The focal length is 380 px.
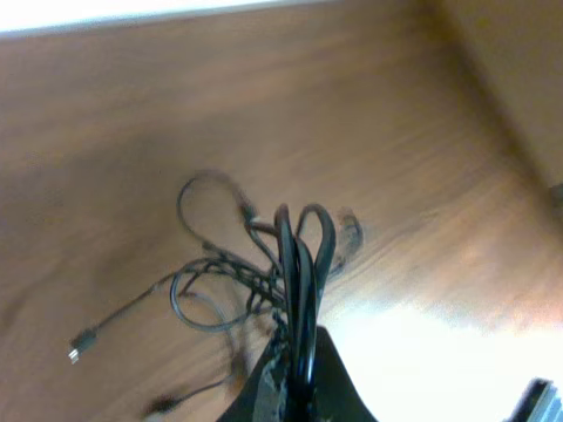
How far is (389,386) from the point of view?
47.5 centimetres

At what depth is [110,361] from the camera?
361 mm

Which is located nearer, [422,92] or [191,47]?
[191,47]

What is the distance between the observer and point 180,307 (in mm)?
401

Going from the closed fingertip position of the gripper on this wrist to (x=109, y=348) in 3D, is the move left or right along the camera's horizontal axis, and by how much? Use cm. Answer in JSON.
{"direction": "left", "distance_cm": 16.5}

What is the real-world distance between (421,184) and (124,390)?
501mm

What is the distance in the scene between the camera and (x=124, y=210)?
1.339ft

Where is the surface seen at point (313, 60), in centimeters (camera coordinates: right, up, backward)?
(5.2, 23.8, -59.9)

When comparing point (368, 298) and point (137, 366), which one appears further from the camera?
point (368, 298)

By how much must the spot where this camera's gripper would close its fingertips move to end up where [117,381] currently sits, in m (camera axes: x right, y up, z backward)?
(-0.155, -0.123, -0.263)

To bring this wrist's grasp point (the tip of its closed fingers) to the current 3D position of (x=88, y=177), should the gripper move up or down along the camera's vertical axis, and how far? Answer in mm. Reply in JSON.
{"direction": "up", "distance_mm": 68}

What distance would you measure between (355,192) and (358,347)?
0.700 ft

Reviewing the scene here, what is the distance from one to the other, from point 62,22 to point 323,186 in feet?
1.188

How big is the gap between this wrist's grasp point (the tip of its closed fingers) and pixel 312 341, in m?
0.014

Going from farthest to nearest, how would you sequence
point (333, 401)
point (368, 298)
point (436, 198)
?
1. point (436, 198)
2. point (368, 298)
3. point (333, 401)

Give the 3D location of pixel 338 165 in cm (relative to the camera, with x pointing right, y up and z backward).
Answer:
(8.4, 6.6, -55.2)

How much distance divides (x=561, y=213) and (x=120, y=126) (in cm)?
86.6

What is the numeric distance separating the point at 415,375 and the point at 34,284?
1.485 ft

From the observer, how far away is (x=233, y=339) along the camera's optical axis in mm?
413

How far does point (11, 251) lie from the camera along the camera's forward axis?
0.357m

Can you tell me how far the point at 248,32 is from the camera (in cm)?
55.8

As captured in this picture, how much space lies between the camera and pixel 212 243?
436 millimetres

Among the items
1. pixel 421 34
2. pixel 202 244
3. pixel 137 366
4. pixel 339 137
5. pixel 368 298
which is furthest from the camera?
pixel 421 34

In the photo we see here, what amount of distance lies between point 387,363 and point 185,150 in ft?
1.209

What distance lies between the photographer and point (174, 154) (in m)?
0.451

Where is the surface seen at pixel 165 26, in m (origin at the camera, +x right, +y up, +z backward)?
(-0.149, 0.240, -0.503)

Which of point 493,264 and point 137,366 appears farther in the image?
point 493,264
